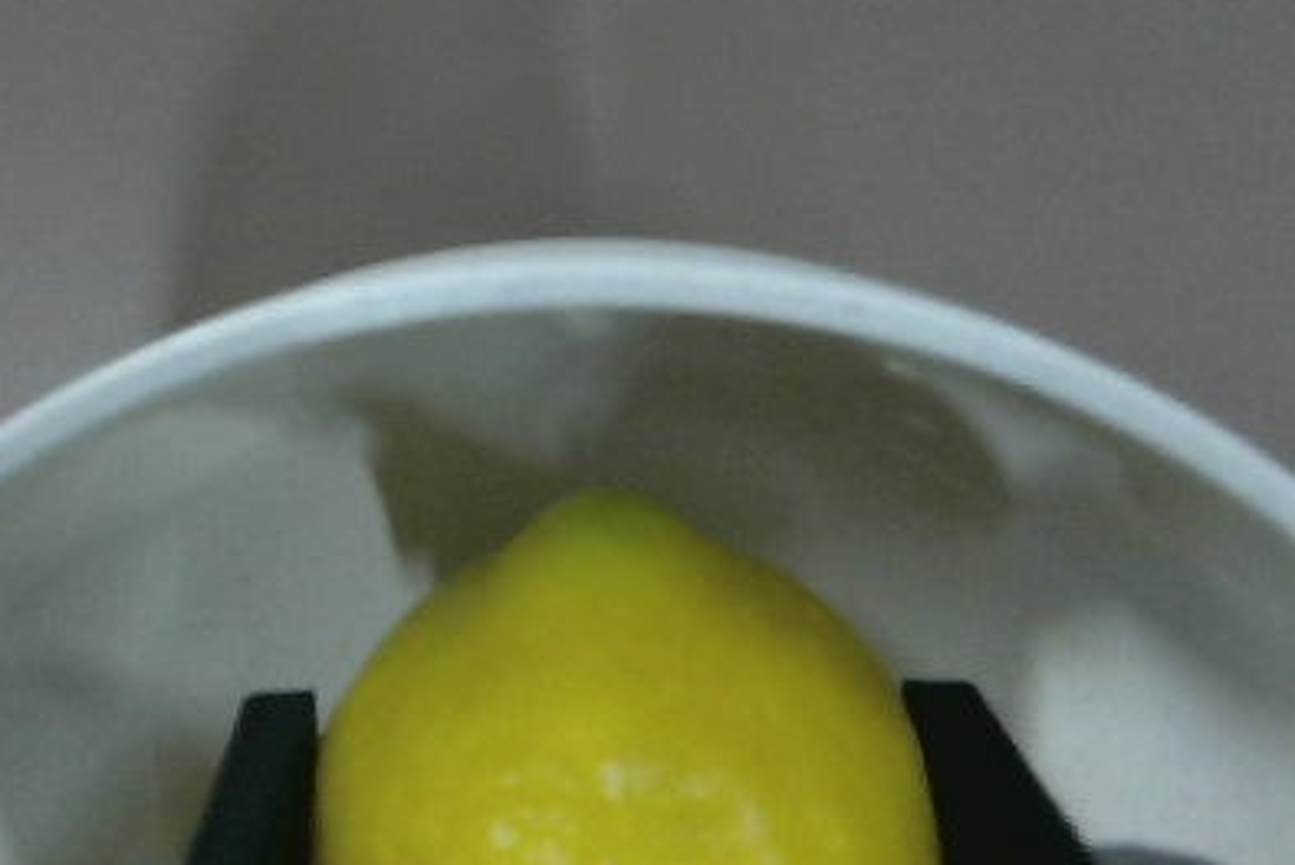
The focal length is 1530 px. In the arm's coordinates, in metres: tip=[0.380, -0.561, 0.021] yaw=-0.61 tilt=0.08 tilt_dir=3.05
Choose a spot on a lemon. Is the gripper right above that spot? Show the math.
Lemon: at (622, 774)
Where the gripper would land: (605, 764)
Error right in the image ≈ 0.001 m
Error up in the image ≈ 0.016 m
Image right, in the arm's axes = (cos(yaw), sin(yaw)) = (cos(-0.61), sin(-0.61)) = (0.820, -0.573)
Image up, in the arm's axes = (-sin(yaw), cos(yaw)) = (0.573, 0.820)
Move = error right * image right + error up * image up = 0.001 * (0.820, -0.573) + 0.016 * (0.573, 0.820) = (0.010, 0.013) m
Target = tip + move = (0.380, -0.561) + (0.010, 0.013) = (0.390, -0.548) m
Distance to move = sqrt(0.010^2 + 0.013^2) = 0.016 m
Lined up (within 0.02 m)? 0.016 < 0.02, so yes
